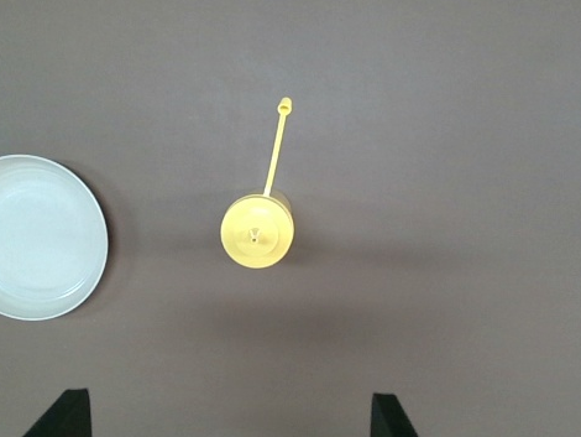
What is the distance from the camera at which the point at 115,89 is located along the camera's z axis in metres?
0.552

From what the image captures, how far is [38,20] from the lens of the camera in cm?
54.3

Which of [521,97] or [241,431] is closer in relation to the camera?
[521,97]

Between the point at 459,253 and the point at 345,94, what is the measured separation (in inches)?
9.01

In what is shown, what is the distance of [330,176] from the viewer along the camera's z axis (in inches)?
22.21

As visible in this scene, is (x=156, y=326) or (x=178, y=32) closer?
(x=178, y=32)

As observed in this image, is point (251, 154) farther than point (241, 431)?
No

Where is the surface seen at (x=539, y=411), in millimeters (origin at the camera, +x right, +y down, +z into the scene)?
(307, 239, 596)

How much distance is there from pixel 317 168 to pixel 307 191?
28 mm

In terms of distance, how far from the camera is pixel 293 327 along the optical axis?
58.3 cm

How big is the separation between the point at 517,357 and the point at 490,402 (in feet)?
0.217

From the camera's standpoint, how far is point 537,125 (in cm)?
55.9

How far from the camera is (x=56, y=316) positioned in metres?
0.555

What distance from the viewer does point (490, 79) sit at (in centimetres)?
55.3

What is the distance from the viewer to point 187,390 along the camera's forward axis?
59.2cm

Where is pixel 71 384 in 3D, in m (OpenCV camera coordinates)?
(-0.281, 0.213, 0.591)

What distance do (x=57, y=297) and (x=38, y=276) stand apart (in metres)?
0.035

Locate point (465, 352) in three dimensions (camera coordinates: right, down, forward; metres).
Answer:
(0.212, 0.163, 0.588)

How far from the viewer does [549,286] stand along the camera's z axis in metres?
0.579

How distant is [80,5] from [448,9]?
41.6cm

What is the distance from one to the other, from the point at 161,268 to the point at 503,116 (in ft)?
1.434
